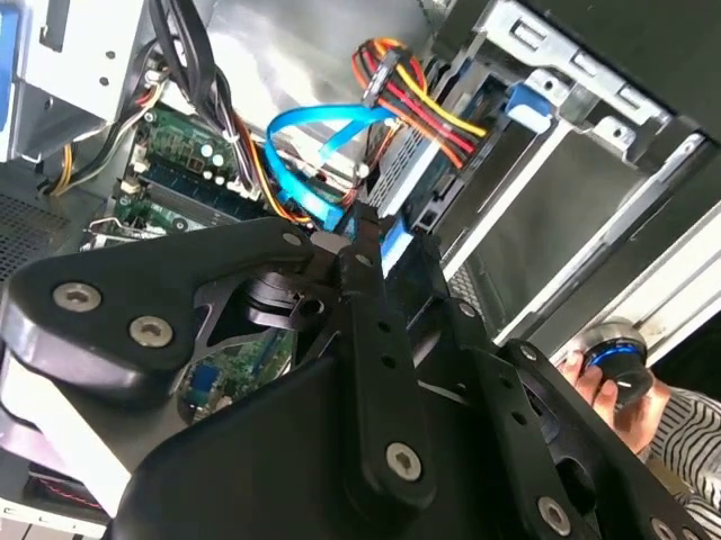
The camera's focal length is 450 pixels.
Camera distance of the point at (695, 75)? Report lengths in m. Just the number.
0.148
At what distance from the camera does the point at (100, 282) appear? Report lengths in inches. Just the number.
2.8
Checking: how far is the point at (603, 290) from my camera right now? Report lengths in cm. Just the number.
19.7
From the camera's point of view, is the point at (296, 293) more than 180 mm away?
no
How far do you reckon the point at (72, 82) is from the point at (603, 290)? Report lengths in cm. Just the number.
22.7
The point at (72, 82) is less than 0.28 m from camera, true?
yes
